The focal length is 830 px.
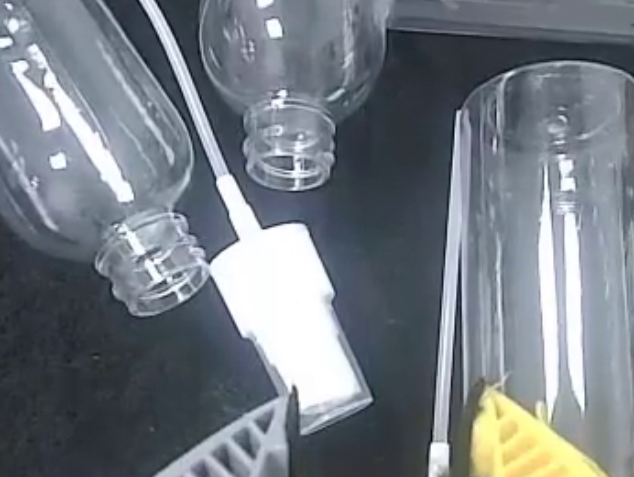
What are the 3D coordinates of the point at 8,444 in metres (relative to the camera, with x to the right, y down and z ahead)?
(-0.079, 0.053, 0.218)

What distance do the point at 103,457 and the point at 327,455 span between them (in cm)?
5.7

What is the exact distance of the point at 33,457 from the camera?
0.216 meters

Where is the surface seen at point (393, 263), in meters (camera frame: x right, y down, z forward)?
(0.021, 0.007, 0.229)

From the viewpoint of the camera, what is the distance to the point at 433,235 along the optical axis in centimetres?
23.2

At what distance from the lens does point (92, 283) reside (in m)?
0.243

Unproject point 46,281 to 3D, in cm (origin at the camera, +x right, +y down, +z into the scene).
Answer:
(-7.6, 1.3, 24.6)

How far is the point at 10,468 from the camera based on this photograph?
0.215 meters

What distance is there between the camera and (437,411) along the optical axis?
0.204 metres

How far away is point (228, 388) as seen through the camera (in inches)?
8.60

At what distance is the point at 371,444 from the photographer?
20.4 centimetres

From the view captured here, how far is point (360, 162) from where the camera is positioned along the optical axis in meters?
0.247

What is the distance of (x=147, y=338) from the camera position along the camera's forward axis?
0.230 metres
